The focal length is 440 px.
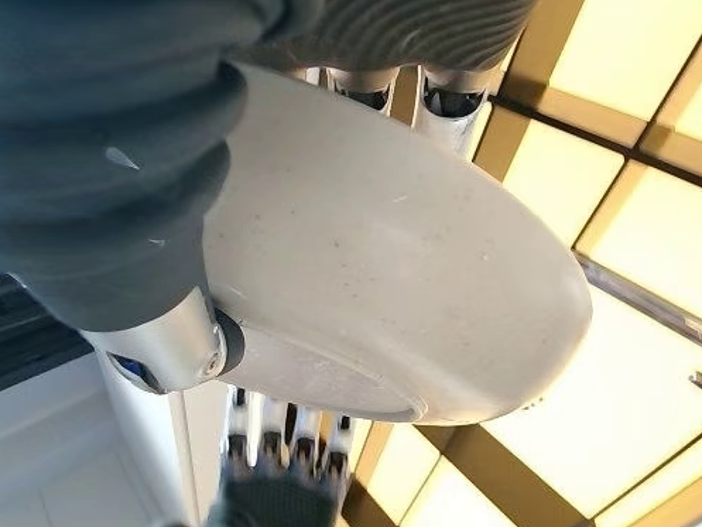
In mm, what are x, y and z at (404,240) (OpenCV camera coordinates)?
(9, -4, 81)

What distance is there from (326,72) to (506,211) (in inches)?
2.11

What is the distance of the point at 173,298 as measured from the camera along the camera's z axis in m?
0.063

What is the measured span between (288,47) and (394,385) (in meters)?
0.070

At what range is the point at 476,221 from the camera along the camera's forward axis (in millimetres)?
86

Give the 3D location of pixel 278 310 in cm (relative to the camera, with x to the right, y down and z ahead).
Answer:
(-1.3, 0.9, 8.0)

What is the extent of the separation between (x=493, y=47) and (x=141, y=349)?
0.082m

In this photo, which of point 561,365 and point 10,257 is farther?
point 561,365

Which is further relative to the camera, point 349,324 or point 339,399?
point 339,399

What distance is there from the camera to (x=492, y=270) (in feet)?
0.292

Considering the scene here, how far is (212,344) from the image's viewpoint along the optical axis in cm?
7.9

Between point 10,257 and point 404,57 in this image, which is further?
point 404,57

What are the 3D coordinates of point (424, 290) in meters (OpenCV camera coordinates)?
(0.013, 0.005, 0.085)

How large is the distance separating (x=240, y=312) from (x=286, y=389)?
7.1 cm

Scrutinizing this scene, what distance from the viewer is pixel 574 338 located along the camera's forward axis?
103mm

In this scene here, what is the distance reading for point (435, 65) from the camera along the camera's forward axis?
0.093 meters

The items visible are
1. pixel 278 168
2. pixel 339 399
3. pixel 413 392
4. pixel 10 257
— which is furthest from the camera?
pixel 339 399

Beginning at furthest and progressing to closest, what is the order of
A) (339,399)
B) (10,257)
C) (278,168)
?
1. (339,399)
2. (278,168)
3. (10,257)

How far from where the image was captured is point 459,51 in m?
0.088

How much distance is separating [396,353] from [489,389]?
2.7 centimetres

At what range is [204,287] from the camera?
0.071 meters

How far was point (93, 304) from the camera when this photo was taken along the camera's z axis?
2.24 inches

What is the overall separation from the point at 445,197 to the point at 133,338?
57mm
